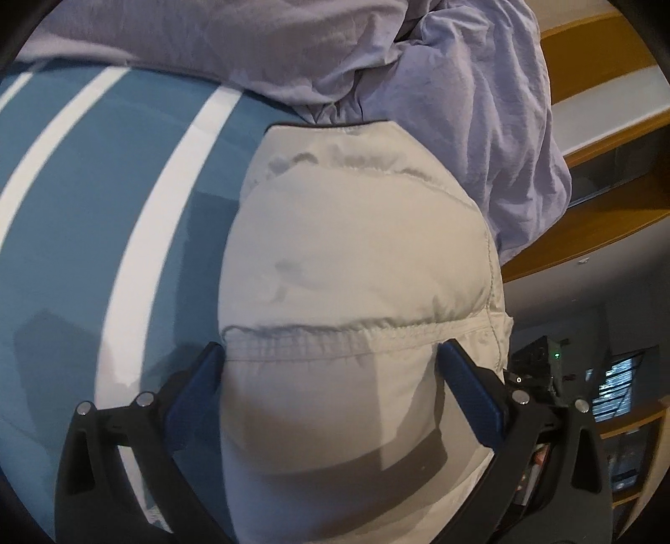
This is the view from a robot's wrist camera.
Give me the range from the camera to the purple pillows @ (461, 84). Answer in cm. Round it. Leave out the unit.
21
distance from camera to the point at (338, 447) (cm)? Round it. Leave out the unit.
8
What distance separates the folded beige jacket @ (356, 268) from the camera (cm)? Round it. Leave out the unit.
10
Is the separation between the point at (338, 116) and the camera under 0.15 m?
no
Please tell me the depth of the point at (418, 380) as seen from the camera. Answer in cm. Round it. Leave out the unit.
10
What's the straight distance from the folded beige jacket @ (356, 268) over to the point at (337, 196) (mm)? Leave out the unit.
33
